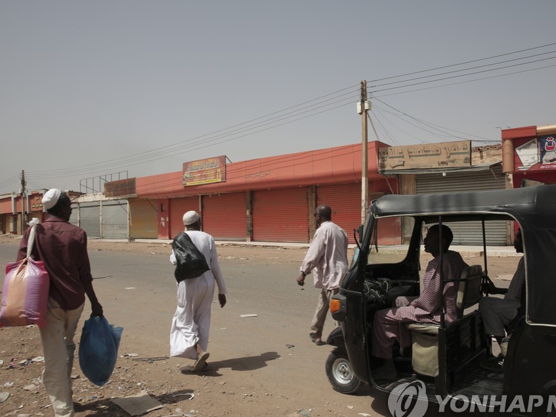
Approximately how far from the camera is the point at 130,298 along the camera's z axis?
31.1ft

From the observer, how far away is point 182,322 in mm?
4758

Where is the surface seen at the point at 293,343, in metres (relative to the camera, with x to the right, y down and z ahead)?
(0.22, 1.82, 5.85)

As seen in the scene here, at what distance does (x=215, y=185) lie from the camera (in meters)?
29.2

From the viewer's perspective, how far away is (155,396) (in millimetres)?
4122

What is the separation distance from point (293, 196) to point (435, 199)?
2234 cm

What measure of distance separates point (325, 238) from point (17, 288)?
3486 millimetres

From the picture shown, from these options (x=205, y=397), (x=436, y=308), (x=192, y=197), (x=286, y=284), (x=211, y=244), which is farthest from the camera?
(x=192, y=197)

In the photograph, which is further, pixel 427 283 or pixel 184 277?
pixel 184 277

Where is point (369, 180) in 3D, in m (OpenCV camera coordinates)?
(4.60, -1.41, 21.55)

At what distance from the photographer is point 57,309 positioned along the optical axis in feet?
11.3

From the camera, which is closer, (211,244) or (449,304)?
(449,304)

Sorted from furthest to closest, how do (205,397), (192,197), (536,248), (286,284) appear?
(192,197), (286,284), (205,397), (536,248)

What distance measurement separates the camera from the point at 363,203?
18.5m

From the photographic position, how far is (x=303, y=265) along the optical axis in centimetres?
561

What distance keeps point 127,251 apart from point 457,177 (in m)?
18.5

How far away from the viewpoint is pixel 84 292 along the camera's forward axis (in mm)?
3695

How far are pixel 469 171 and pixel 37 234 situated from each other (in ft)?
60.2

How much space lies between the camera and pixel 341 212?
76.2ft

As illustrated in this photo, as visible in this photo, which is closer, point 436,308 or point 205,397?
point 436,308

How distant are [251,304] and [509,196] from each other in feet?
20.9

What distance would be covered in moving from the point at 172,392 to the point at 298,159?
795 inches

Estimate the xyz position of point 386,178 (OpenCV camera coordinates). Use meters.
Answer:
(5.32, -1.47, 21.00)
